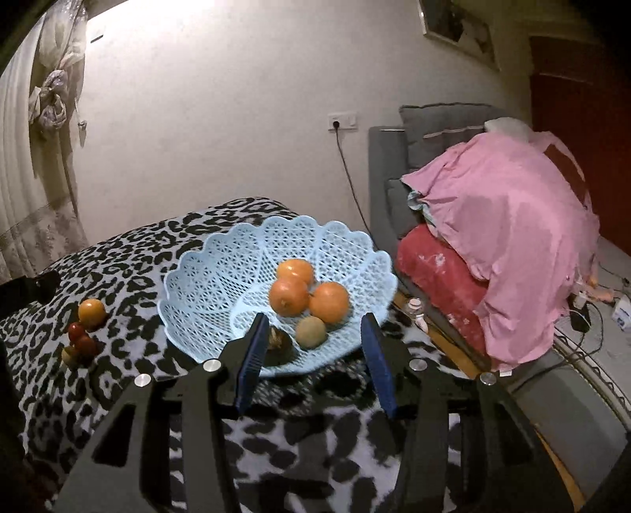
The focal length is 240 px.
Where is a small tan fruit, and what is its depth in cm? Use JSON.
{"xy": [310, 332], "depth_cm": 19.6}
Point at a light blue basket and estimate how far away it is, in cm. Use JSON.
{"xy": [221, 268], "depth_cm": 27.1}
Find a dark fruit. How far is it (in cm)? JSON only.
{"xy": [279, 342], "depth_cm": 18.1}
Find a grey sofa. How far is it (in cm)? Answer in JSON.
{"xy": [418, 150], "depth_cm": 113.4}
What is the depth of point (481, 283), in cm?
78.7
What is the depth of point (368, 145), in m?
1.26
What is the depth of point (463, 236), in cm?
86.6
